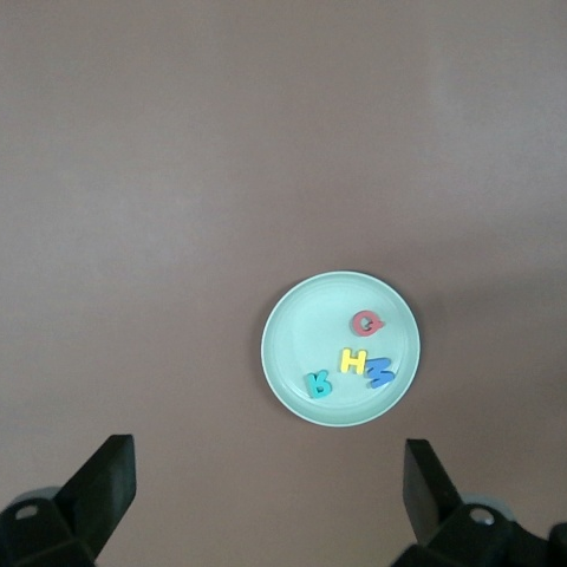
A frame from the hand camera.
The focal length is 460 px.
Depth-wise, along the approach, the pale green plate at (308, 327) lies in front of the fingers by 42.5 cm.
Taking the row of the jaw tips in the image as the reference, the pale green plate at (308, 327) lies above it.
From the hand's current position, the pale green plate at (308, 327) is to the right.
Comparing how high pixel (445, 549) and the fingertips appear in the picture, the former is lower.
